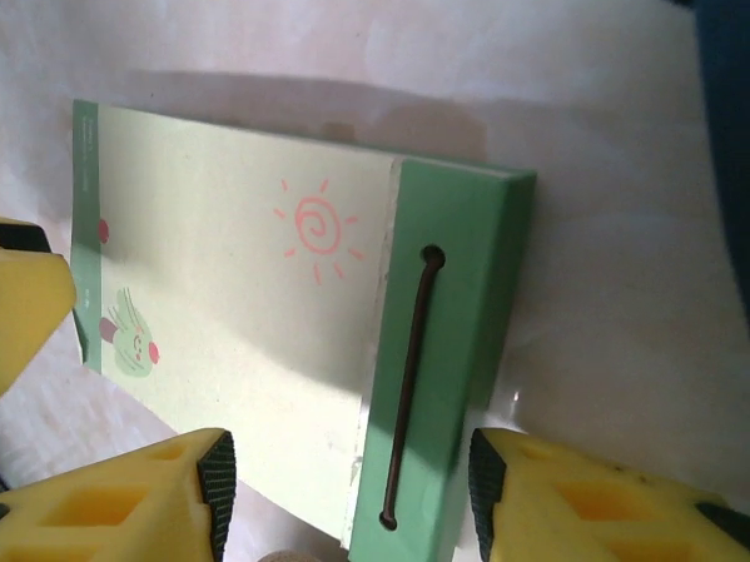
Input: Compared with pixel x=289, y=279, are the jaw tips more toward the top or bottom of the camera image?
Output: The jaw tips are closer to the bottom edge than pixel x=289, y=279.
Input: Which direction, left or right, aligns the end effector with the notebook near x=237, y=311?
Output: Going by the photo, left.
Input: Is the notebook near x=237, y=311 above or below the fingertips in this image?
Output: The notebook near x=237, y=311 appears above the fingertips in the image.
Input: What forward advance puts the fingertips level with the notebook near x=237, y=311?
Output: About 3.3 centimetres along the axis.
